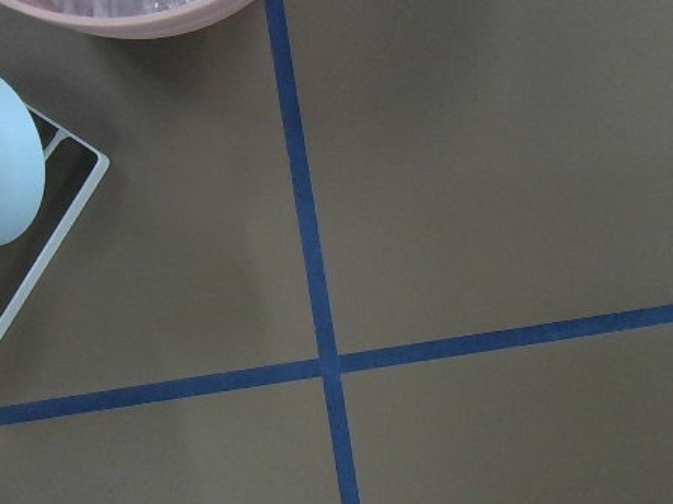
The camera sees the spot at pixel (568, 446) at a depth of 37.0 centimeters.
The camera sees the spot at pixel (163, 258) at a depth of 36.9 centimeters.
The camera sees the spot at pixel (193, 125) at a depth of 37.1 centimeters.
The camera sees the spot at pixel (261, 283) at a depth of 36.9 centimeters.
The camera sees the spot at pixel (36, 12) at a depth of 27.3 centimeters.
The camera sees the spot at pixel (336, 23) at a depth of 37.3 centimeters.
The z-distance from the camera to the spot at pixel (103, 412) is 36.6 centimeters.
